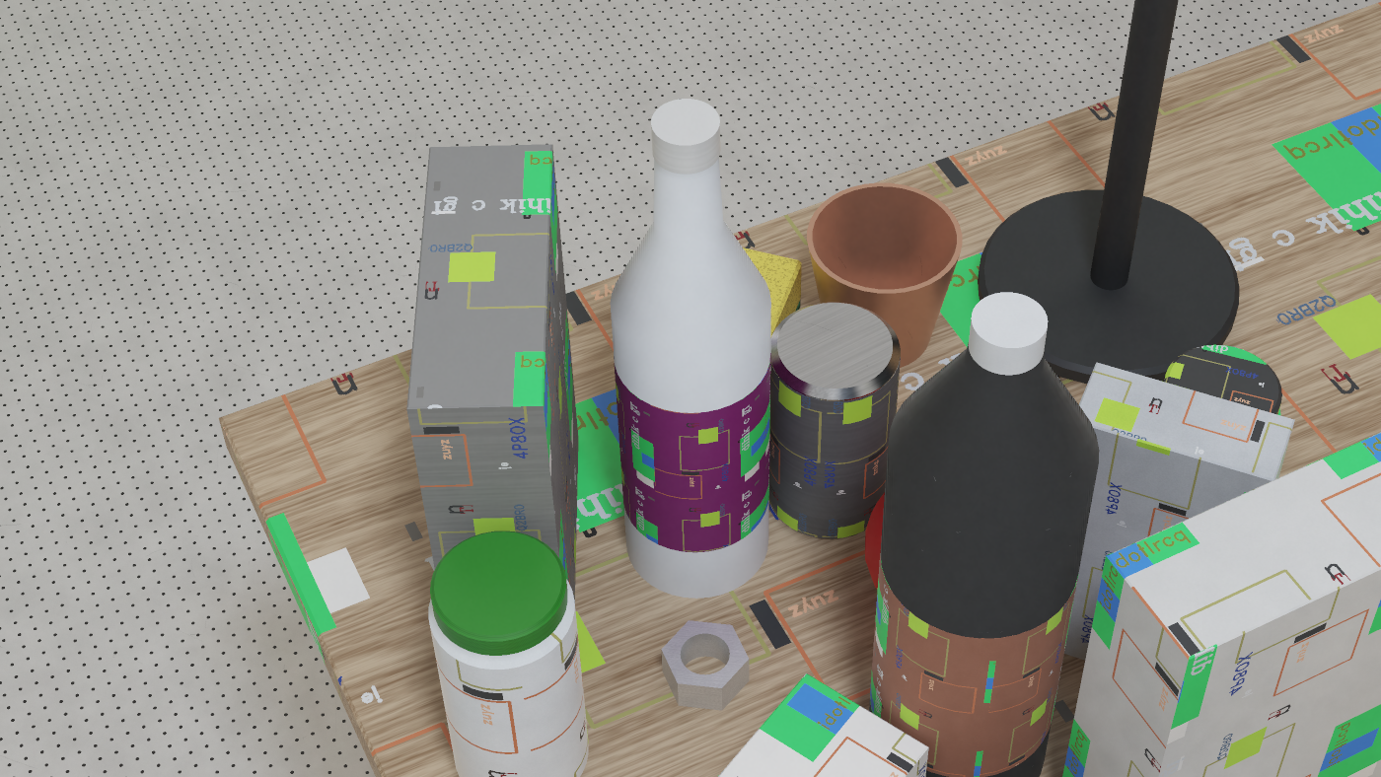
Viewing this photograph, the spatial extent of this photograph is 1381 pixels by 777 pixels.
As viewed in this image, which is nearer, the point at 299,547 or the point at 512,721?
the point at 512,721

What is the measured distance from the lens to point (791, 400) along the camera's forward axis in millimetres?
1147

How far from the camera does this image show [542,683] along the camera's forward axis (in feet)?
3.415

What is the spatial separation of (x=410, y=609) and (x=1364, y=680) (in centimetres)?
48.0

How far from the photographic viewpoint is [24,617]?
203.5cm

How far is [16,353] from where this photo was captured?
2.241 m

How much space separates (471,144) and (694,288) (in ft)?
4.640

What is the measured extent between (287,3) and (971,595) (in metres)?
1.784

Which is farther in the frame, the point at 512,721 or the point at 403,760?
the point at 403,760

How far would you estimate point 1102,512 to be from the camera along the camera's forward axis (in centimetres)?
108.1

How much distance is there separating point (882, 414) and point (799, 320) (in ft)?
0.207

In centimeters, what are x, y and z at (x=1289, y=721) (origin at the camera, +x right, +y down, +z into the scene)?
(26.5, 14.7, 101.5)

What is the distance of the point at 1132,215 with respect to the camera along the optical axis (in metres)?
1.276

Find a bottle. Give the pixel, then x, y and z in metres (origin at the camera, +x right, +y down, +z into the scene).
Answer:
(982, 549), at (0.120, 0.066, 0.947)

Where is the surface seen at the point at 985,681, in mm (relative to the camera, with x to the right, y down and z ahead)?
(131, 130, 1020)

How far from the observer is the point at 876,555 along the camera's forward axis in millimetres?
1153

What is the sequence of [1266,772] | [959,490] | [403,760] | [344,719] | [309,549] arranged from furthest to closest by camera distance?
[344,719] → [309,549] → [403,760] → [1266,772] → [959,490]

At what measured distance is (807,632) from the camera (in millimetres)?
1186

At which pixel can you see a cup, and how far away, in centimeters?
[887,256], 131.9 centimeters
